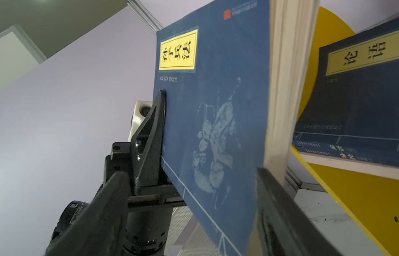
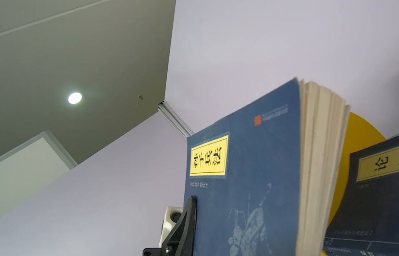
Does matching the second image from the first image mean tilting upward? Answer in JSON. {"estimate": "yes"}
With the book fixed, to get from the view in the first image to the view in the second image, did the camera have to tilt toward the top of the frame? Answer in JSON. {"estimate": "yes"}
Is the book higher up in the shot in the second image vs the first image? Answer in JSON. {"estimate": "no"}
